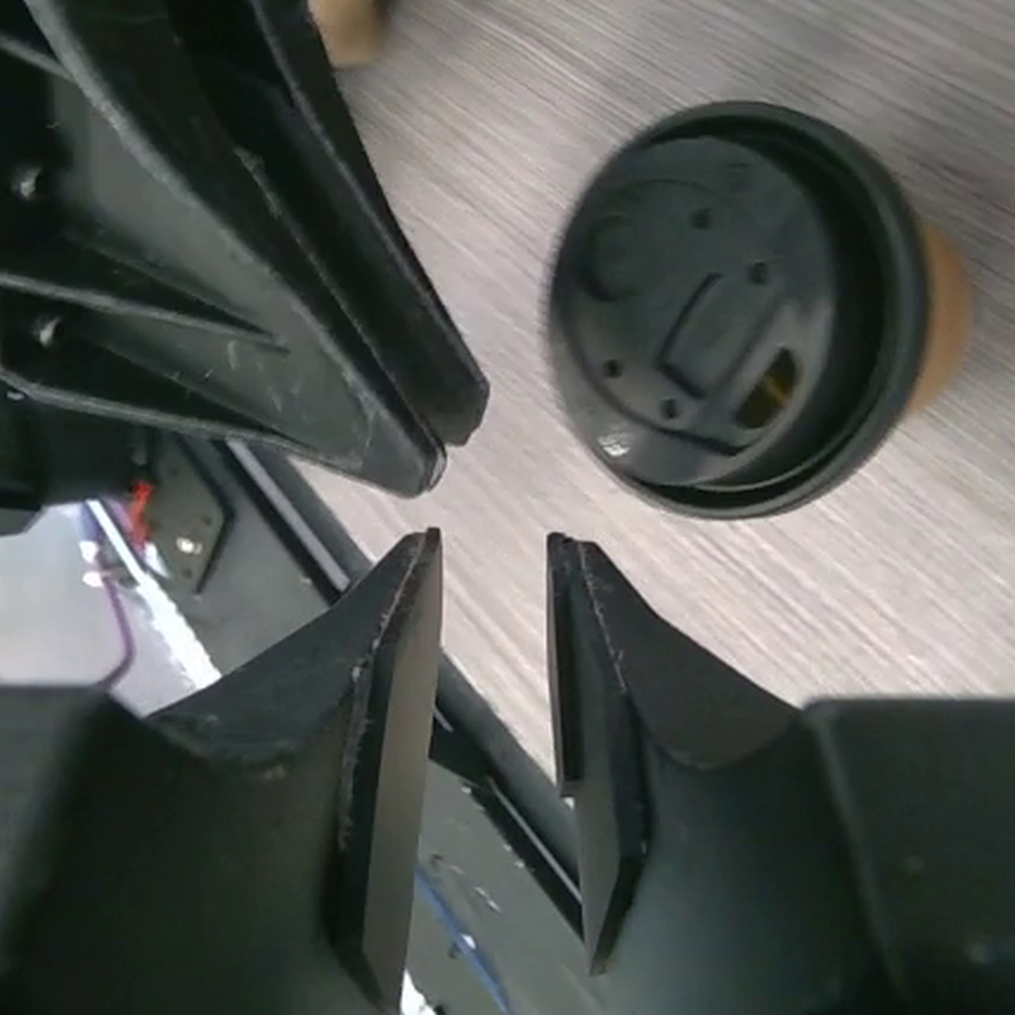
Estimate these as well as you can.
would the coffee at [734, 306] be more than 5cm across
yes
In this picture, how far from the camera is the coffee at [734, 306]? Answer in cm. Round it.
Looks like 18cm.
